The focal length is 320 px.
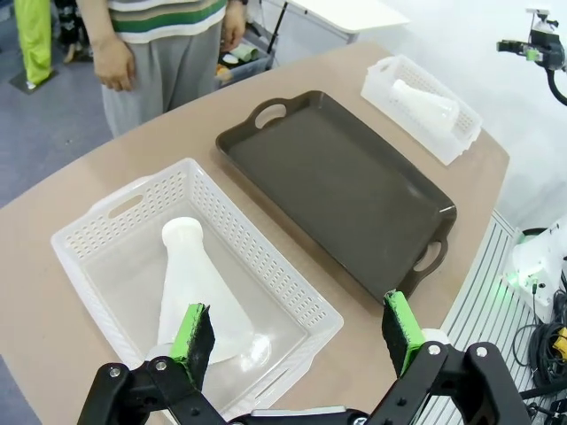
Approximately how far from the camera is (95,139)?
1.48 m

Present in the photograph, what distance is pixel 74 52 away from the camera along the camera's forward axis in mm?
1714

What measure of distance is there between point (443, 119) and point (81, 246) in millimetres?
780

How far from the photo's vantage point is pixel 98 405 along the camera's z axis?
7.0 centimetres

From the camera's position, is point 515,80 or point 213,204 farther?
point 515,80

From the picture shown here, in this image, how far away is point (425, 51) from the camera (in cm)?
130.7

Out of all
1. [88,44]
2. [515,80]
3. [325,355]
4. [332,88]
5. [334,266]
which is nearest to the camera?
[325,355]

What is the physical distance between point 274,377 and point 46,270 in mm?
333

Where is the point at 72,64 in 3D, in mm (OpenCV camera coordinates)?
(-1479, -1068, 1726)

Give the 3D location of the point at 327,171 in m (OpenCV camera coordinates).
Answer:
(0.078, -0.078, 0.553)

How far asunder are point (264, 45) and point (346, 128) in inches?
81.75

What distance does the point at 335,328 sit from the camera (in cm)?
33.2

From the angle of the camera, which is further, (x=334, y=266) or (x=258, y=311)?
(x=334, y=266)

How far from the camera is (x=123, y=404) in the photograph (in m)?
0.08

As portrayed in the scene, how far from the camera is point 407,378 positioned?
7.9 cm

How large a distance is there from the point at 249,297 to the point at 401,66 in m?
0.73

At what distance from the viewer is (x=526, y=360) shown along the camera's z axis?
1.975 feet

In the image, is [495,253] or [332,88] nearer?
[332,88]

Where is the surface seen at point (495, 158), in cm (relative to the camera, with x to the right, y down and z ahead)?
(60.2, -16.4, 75.8)

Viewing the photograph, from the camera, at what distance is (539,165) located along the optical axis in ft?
3.74

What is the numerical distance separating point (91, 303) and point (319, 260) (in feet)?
1.02

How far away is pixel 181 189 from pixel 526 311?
911mm

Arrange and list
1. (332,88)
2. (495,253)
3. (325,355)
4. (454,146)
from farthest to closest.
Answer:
(495,253)
(332,88)
(454,146)
(325,355)
